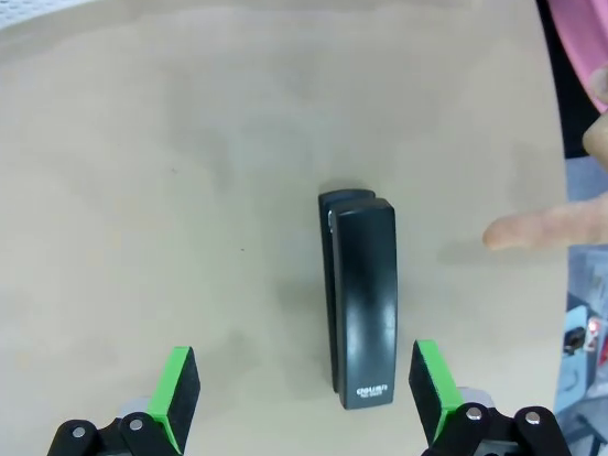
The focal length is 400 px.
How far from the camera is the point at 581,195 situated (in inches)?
47.77

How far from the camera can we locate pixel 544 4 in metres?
0.311

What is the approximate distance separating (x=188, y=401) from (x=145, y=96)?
177 millimetres

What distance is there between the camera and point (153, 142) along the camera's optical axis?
220mm

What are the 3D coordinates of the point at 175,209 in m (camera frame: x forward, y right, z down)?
(0.222, -0.074, -0.011)

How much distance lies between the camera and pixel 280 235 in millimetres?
226

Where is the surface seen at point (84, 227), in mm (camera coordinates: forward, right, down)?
(219, -134, -1)

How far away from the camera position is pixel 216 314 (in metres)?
0.226

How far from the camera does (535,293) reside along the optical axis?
0.238 m

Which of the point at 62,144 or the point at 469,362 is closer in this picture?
the point at 62,144

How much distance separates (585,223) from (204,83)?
209 mm

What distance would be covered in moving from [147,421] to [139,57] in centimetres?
20.9

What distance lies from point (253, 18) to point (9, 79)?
0.176m

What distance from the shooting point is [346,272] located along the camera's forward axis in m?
0.178

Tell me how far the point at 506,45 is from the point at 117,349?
0.324 meters

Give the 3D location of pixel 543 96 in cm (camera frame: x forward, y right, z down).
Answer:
(23.2, 16.6, -9.2)

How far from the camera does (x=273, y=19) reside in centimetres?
22.1

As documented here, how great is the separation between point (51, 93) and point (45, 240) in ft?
0.316

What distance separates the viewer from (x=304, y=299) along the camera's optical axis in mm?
229
